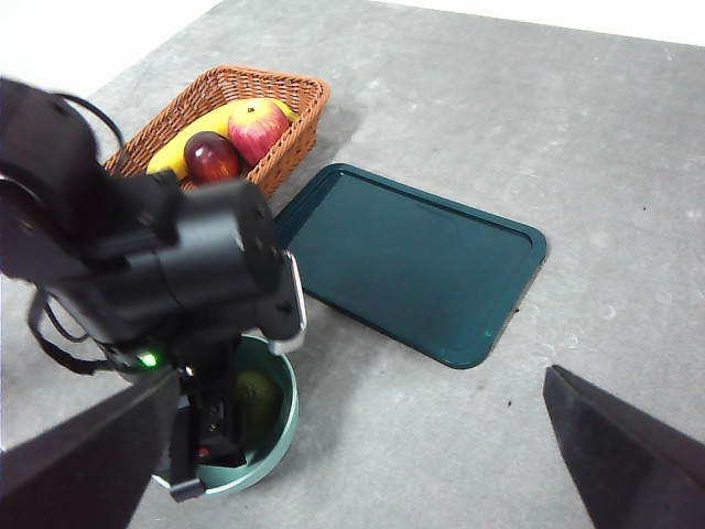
Operator: The dark teal rectangular tray at pixel (x=430, y=269): still ahead of the fingertips after they advance 200 mm in the direction they face? True or false?
Robot: True.
Operator: How far do I shift left or right to line up with the dark teal rectangular tray at pixel (x=430, y=269)? Measure in mm. Roughly is fine.
Robot: Right 65 mm.
